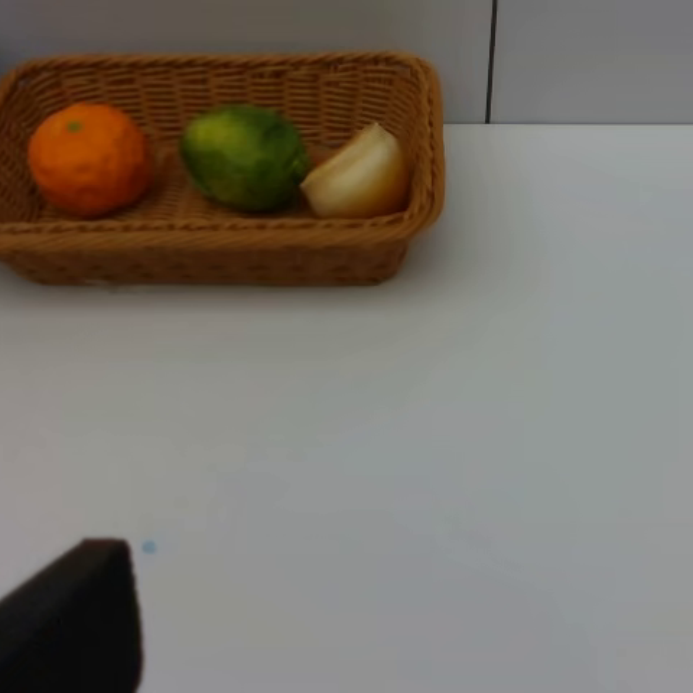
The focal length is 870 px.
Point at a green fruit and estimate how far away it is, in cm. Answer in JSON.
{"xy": [244, 155], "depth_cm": 53.4}
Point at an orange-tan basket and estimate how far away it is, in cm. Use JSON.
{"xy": [176, 238], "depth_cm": 48.2}
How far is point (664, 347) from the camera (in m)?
0.511
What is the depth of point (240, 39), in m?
0.627
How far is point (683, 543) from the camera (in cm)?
41.8
